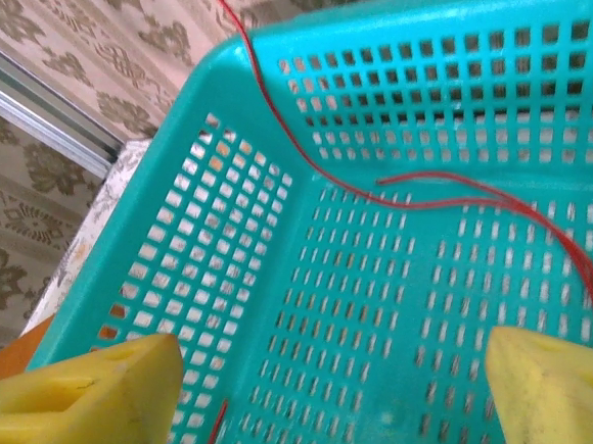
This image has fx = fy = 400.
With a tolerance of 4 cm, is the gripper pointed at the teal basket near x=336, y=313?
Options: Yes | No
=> No
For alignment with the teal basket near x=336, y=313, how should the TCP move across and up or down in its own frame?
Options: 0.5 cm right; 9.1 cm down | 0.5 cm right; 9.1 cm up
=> 0.5 cm right; 9.1 cm down
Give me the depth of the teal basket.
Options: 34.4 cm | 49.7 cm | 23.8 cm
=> 23.8 cm
